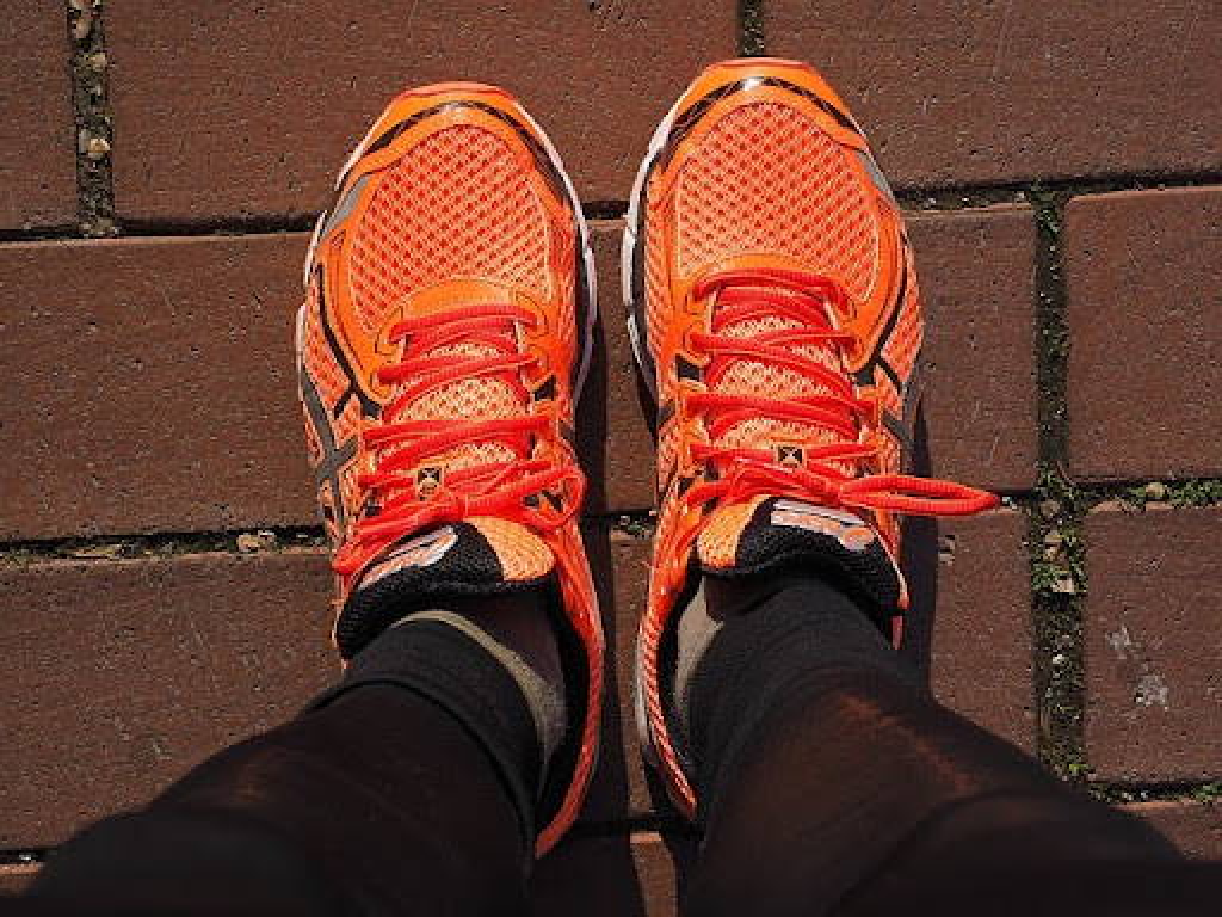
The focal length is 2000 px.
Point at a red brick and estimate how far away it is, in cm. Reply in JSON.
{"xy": [621, 643], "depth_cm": 68.6}
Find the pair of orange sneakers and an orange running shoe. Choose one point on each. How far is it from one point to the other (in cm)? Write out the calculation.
Pair of orange sneakers: pixel (712, 354), depth ~ 67.2 cm
Orange running shoe: pixel (454, 378), depth ~ 67.0 cm
Gap in the image plane ~ 8.7 cm
Depth gap = 67.2 - 67.0 = 0.2 cm
Straight-line distance = sqrt(gap in the image plane**2 + depth gap**2) = sqrt(8.7**2 + 0.2**2) = 8.7 cm
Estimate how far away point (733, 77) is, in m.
0.672
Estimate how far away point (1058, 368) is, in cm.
68.5
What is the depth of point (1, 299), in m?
0.682
